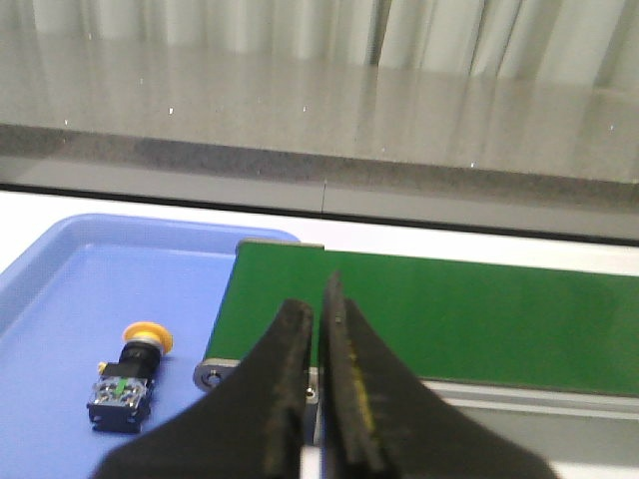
Give me the depth of the surface at 424,66. (Unit: centimeters) 112.8 centimeters or so.
Which sits closer to the camera, the surface at 287,333 or the surface at 604,165, in this frame? Should be the surface at 287,333.
Distance of the surface at 85,136 from the lens? (Unit: centimeters) It's roughly 59.9 centimeters from the lens.
